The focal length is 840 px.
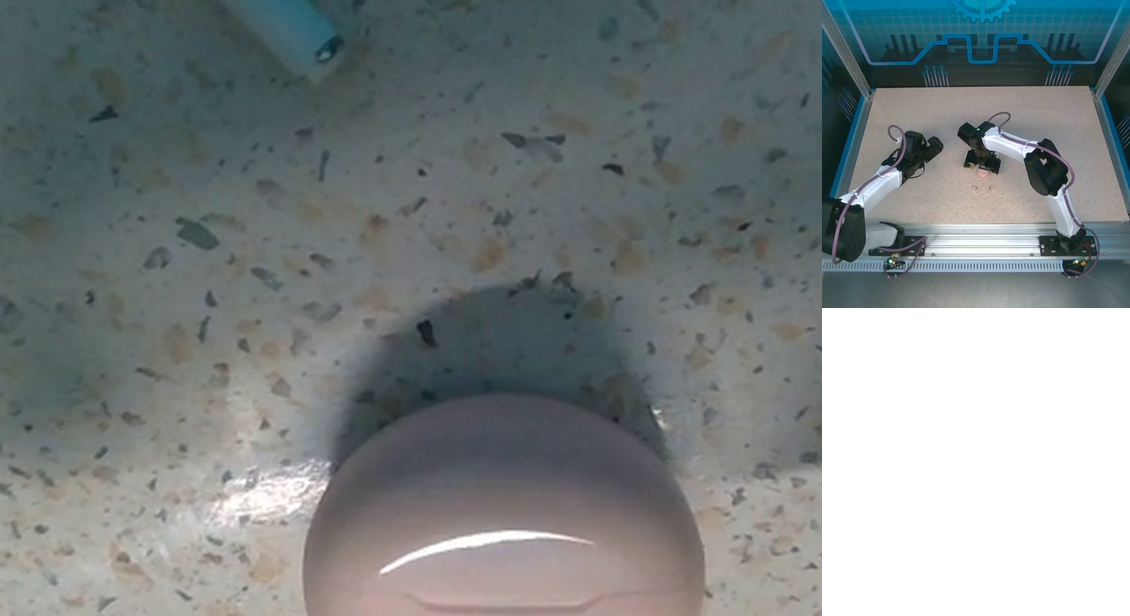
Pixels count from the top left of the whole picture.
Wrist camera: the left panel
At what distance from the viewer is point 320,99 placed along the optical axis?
93mm

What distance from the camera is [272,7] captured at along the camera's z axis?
0.084 metres

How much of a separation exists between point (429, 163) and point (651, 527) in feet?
0.157

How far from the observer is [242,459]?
11.2 centimetres

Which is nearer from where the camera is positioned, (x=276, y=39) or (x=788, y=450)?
(x=276, y=39)

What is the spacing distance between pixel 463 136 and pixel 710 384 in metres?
0.043

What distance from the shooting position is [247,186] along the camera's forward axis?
9.7cm

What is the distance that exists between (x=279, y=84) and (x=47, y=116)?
0.026 meters

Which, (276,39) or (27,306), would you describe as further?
(27,306)

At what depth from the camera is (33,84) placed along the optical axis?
0.095 m

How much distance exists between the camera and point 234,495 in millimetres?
114

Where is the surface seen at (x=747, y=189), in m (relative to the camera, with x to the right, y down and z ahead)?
(0.038, -0.013, 0.093)

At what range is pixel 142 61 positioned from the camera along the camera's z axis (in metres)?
0.093

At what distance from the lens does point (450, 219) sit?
0.319 feet

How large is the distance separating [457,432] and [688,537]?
3.0 centimetres

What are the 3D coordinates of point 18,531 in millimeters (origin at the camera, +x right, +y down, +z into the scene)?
(-55, 32, 119)
